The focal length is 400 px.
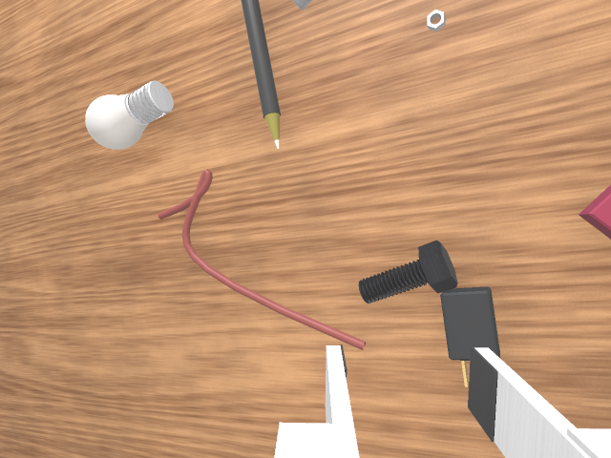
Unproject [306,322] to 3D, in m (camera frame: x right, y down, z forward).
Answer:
(0.001, 0.065, 0.277)

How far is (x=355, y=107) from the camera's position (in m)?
0.265

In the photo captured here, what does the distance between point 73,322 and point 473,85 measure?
1.319 ft

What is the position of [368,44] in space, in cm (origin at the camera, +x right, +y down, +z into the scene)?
(4.1, -11.9, 26.0)

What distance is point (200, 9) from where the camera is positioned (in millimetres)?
320

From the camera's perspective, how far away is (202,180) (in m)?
0.315

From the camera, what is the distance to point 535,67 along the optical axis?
220mm

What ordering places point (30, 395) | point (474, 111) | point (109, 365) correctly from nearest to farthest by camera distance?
point (474, 111), point (109, 365), point (30, 395)

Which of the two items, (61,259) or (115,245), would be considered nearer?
(115,245)

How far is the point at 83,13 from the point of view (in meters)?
0.381

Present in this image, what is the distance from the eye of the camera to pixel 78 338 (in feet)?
1.288

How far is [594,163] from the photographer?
0.685ft

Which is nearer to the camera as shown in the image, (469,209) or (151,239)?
(469,209)

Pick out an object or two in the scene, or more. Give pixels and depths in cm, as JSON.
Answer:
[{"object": "bulb", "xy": [127, 114], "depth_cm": 31.1}, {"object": "marker", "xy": [263, 67], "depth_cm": 28.2}, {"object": "plug", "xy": [469, 322], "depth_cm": 22.0}, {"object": "bolt", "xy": [412, 275], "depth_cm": 23.2}, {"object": "nut", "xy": [432, 17], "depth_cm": 24.1}]

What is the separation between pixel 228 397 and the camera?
31.5 centimetres

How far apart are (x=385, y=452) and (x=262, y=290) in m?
0.135

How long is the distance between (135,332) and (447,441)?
0.266 meters

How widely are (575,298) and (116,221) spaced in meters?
0.352
